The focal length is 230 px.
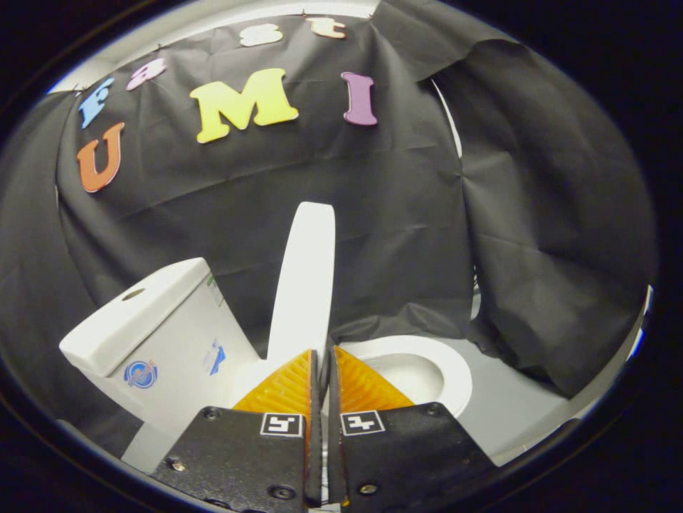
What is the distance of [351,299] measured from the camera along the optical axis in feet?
3.543

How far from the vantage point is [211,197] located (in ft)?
2.410

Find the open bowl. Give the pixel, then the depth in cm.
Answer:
[410, 370], 49.9 cm

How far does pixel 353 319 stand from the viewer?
44.46 inches

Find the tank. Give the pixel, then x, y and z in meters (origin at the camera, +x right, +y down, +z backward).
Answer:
(165,335), at (-0.226, 0.118, -0.214)

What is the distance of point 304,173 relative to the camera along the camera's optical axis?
0.809 meters

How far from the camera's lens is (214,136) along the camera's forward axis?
638mm

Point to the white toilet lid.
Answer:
[304, 284]

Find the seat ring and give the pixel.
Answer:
(453,374)

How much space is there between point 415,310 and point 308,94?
49.49 inches

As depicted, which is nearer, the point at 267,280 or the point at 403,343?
the point at 403,343

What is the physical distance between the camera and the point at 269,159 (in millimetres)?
747

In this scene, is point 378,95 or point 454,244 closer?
point 378,95

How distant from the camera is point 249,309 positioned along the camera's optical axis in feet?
3.248

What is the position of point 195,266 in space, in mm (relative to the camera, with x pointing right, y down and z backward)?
(-270, 21, -364)

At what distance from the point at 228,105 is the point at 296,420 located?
0.988 metres

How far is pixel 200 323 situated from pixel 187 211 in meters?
0.629

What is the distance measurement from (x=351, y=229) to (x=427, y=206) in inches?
14.15

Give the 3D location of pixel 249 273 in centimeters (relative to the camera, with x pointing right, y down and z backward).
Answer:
(-39.1, 8.5, -91.9)

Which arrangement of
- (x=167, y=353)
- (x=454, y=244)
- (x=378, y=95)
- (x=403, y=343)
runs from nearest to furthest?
1. (x=167, y=353)
2. (x=403, y=343)
3. (x=378, y=95)
4. (x=454, y=244)

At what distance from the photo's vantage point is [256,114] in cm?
64.8
